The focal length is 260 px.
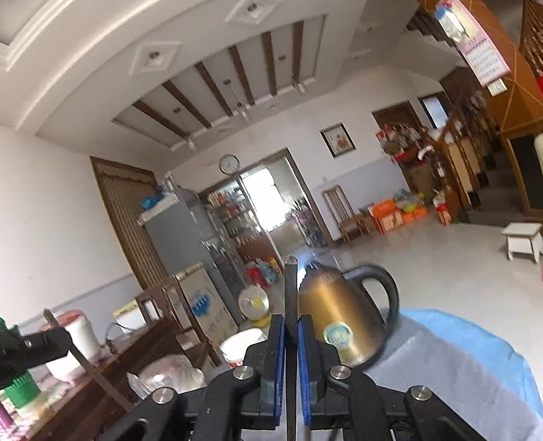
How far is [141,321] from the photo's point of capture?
1.621m

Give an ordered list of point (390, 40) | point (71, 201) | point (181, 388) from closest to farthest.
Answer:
point (181, 388) → point (71, 201) → point (390, 40)

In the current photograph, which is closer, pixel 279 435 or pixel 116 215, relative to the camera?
pixel 279 435

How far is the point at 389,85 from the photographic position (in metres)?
4.449

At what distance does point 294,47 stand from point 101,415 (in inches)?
144.34

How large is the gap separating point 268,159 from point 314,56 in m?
2.071

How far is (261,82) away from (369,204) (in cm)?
282.4

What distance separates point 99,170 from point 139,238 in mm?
979

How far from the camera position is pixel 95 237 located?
2.090 metres

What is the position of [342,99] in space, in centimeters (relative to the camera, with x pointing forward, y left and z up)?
(456.4, -132.9, 237.8)

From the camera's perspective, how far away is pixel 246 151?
15.555 feet

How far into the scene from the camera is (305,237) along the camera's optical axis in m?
4.935

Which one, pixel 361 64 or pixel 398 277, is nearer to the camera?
pixel 398 277

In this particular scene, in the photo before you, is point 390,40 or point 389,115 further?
point 389,115

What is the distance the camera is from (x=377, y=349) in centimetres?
42.6

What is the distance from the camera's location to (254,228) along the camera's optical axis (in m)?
4.767

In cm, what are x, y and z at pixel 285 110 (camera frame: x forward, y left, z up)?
(465.9, -24.6, 210.0)

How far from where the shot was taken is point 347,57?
3.686 metres

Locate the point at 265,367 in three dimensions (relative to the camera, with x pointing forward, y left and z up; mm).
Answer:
(70, 2, -44)

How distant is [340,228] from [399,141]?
213.4cm

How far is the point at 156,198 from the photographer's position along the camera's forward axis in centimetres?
302.4

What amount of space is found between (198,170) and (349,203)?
287.0cm

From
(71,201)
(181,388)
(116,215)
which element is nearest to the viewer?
(181,388)
